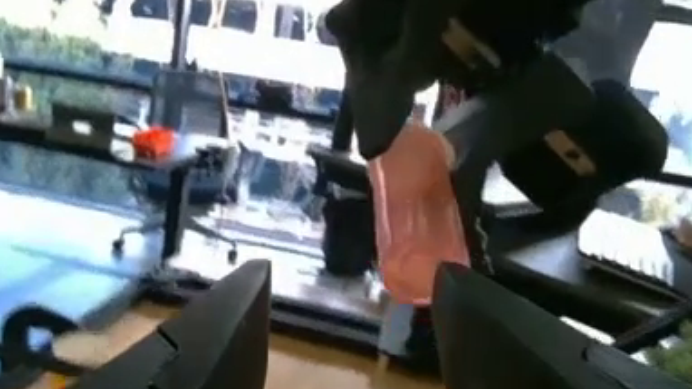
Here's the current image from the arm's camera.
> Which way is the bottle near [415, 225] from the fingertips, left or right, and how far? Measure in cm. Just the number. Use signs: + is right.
2.4
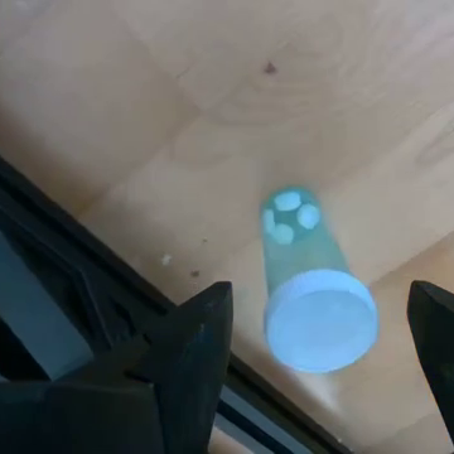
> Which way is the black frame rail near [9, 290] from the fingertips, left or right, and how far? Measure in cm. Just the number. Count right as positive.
-8.3
